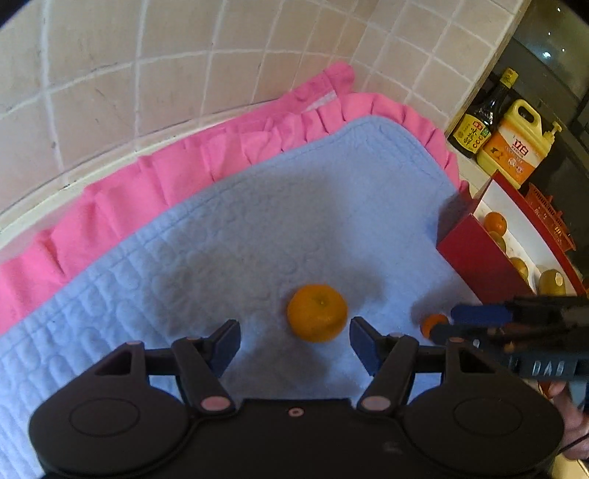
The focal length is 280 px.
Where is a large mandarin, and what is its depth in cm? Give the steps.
Location: (317, 312)
Endpoints: (286, 313), (348, 313)
Size in pixels = 348 - 286 = 62 px
Real size ≈ 4.0 cm
Depth = focal length × real size / size in pixels = 280 × 4.0 / 62 = 18.1 cm
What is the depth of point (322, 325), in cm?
16.4
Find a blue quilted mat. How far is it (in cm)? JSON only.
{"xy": [258, 221], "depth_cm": 22.3}
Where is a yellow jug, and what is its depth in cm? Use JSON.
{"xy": [514, 147], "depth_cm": 45.4}
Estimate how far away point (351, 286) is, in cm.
21.7
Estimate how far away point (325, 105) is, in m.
0.35
